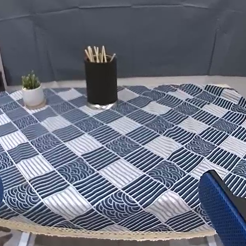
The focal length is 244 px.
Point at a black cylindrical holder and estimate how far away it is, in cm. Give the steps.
Location: (101, 84)
Edge pixels: (86, 83), (116, 81)
Size in the image = √((116 - 86)² + (83 - 81)²) = 30 px
Physical size ≈ 10.0 cm
Distance from the camera = focal length × physical size / size in the image = 244 × 10.0 / 30 = 81.3 cm
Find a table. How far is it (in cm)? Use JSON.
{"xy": [117, 150], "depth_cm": 61.5}
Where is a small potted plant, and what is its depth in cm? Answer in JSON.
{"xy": [33, 90], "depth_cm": 81.6}
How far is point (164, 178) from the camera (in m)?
0.51
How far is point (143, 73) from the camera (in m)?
1.02
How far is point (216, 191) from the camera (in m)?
0.09
